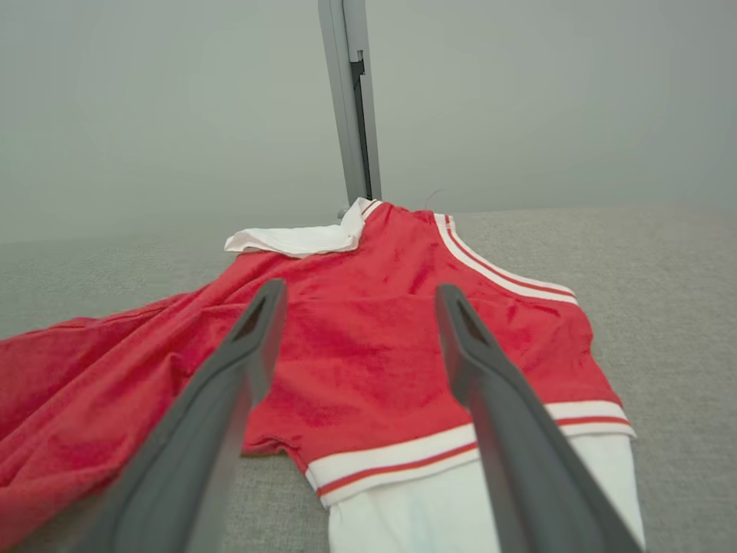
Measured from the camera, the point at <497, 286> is 27.5cm away.
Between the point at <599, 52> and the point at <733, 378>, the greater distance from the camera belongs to the point at <599, 52>.
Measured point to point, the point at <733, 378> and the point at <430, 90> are 52.8cm apart.
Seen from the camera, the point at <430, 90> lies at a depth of 58.3cm.
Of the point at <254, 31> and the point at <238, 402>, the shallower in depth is the point at <238, 402>.
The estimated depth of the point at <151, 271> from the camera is 35.8cm.
